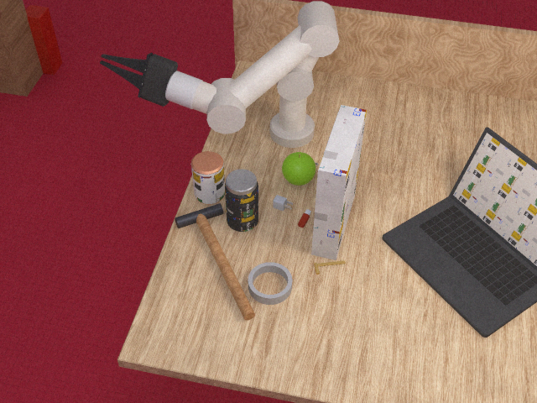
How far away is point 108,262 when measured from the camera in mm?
2387

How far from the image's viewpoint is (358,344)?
1441 millimetres

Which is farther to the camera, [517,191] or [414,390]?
[517,191]

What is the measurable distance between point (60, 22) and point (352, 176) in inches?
88.80

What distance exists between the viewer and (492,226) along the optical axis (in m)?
1.62

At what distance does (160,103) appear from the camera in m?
1.65

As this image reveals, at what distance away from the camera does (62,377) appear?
6.904 ft

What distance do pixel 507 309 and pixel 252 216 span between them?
576mm

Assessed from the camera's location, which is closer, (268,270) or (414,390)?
(414,390)

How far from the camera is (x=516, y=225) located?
1.57m

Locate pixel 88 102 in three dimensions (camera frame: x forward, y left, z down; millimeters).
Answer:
(2936, 739, -408)

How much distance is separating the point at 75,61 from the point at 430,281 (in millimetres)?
2131

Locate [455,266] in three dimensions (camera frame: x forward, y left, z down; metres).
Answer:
(1.558, -0.407, 0.142)

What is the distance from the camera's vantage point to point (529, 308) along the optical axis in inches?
59.06

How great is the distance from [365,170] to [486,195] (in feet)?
0.99

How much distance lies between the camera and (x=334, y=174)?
1388 mm

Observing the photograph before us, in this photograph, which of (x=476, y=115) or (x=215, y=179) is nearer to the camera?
(x=215, y=179)

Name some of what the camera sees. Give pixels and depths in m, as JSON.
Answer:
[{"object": "hammer", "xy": [218, 253], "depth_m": 1.561}, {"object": "can", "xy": [208, 177], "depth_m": 1.619}]
